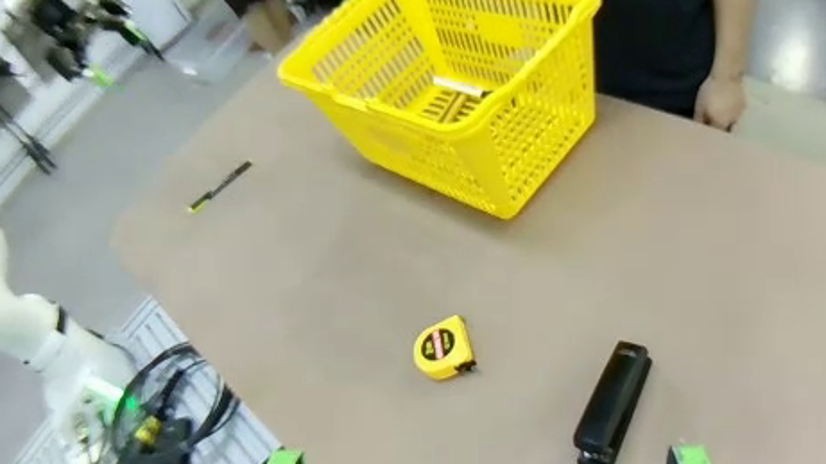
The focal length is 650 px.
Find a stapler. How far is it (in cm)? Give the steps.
Position in the image: (613, 403)
Endpoints: (589, 398), (633, 414)
Span in pixels = √((633 - 589)² + (414 - 398)²) = 47 px
Actual span ≈ 4.2 cm
Distance = focal length × actual span / span in pixels = 650 × 4.2 / 47 = 58.1 cm
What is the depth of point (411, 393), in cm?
67.3
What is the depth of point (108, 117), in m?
3.483
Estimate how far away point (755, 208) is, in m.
0.661
